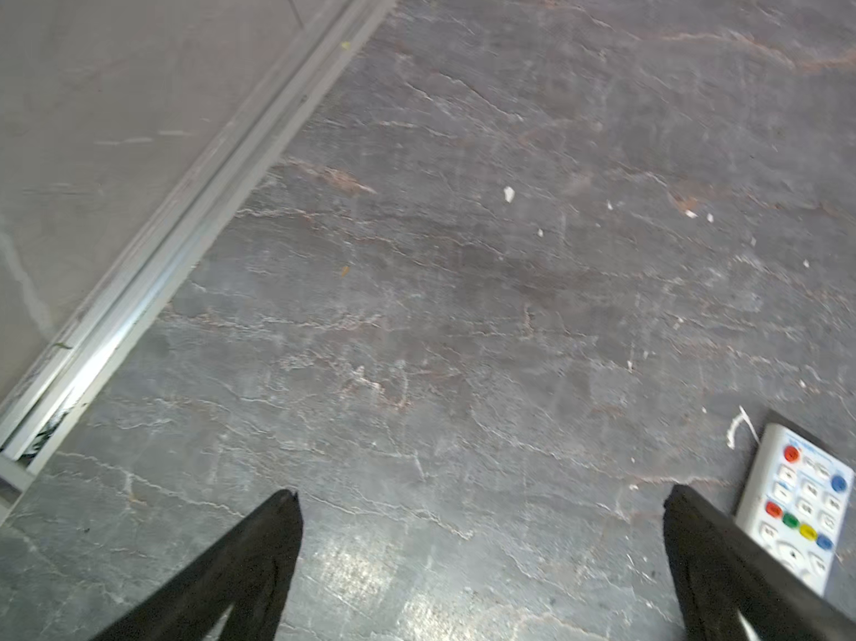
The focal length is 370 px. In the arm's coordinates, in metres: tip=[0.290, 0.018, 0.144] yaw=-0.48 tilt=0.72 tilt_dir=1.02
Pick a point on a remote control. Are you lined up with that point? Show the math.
Remote control: pixel (798, 506)
Where the gripper would land, going straight down: (466, 452)
Offset right in the image ~ 0.190 m
Offset up in the image ~ -0.029 m
Image right, in the arm's axes = (cos(yaw), sin(yaw)) = (cos(-0.48), sin(-0.48)) = (0.887, -0.462)
Image up, in the arm's axes = (-sin(yaw), cos(yaw)) = (0.462, 0.887)
Move = offset right * image right + offset up * image up = 0.190 * (0.887, -0.462) + (-0.029) * (0.462, 0.887) = (0.155, -0.114) m
Goal = tip + move = (0.290, 0.018) + (0.155, -0.114) = (0.445, -0.096) m
Distance to move = sqrt(0.155**2 + (-0.114)**2) = 0.192 m
Lined up (within 0.02 m)? 0.192 >= 0.02, so no
